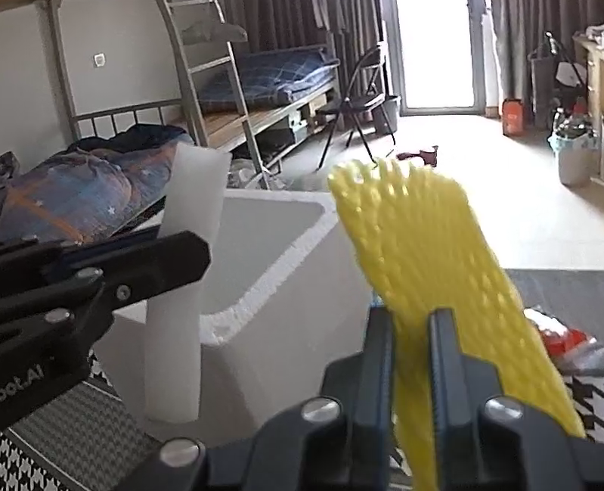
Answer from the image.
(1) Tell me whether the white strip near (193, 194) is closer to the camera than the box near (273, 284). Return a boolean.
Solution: True
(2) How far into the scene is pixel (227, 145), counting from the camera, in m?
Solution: Around 2.267 meters.
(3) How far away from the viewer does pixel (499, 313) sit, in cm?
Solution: Around 11.8 centimeters.
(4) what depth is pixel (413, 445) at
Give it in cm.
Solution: Around 10.6 centimeters.
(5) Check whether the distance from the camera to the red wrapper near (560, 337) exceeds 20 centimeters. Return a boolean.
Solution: True
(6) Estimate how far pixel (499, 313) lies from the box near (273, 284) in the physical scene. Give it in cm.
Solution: Around 15.3 centimeters.
